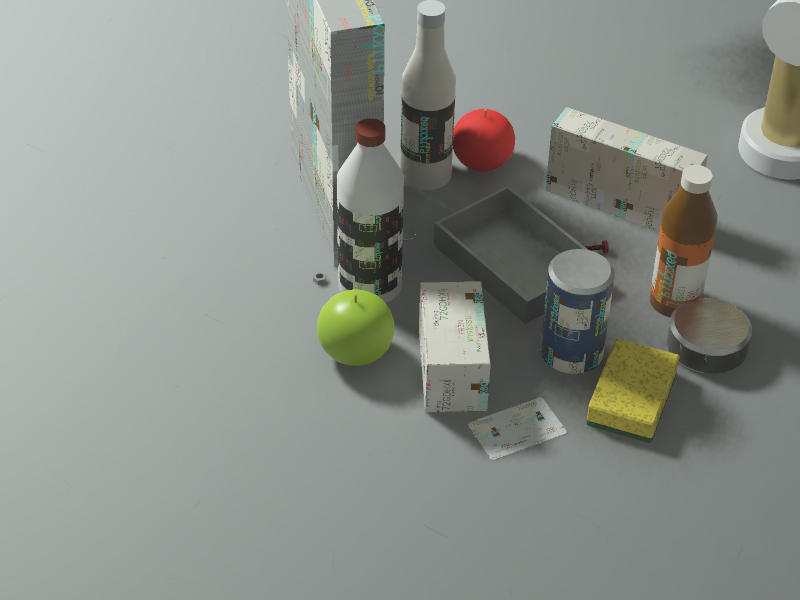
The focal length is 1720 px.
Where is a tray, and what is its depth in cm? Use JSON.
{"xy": [505, 249], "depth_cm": 191.0}
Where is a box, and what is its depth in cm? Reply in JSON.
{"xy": [615, 167], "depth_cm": 191.2}
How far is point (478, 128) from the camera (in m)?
1.966
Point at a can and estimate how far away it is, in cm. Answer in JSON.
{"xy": [709, 335], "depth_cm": 177.3}
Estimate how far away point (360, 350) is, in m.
1.739
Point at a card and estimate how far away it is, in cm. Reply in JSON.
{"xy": [517, 428], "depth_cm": 172.2}
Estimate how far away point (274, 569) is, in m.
1.593
